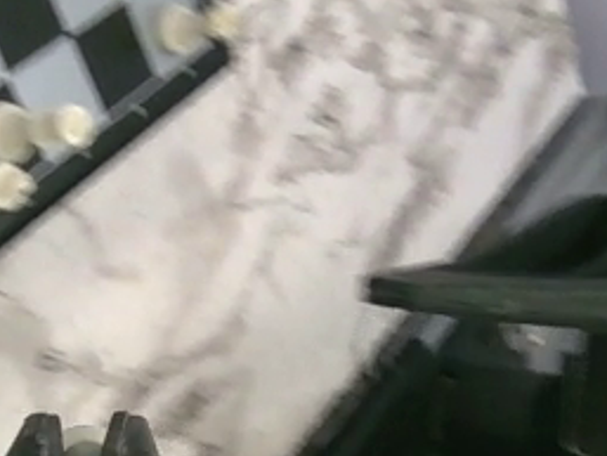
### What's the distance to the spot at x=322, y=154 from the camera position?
roughly 49.4 centimeters

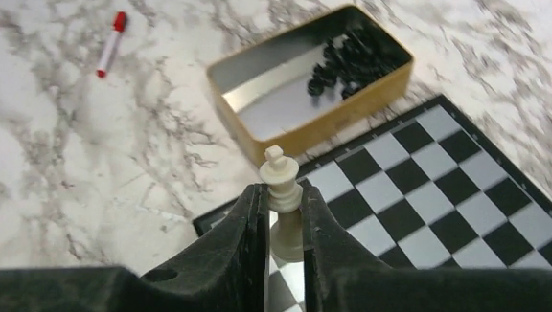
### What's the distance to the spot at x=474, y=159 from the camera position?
roughly 38.1 centimeters

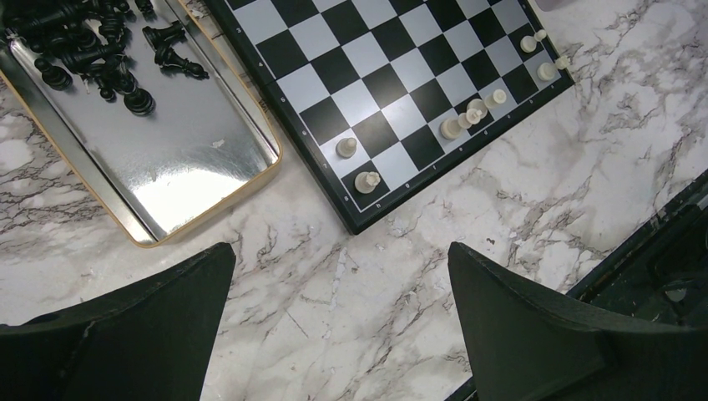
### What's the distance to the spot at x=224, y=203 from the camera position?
roughly 25.1 centimeters

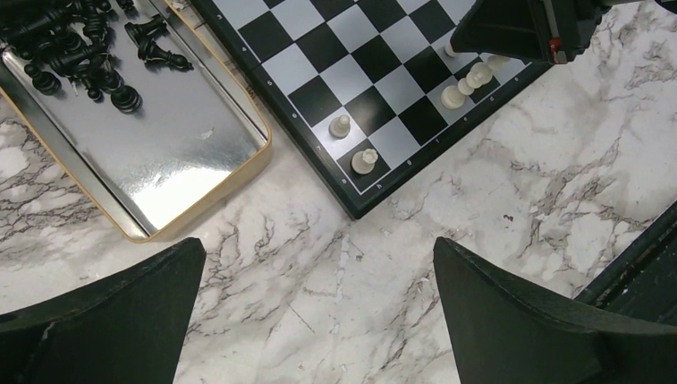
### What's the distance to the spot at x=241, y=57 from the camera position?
roughly 29.9 centimeters

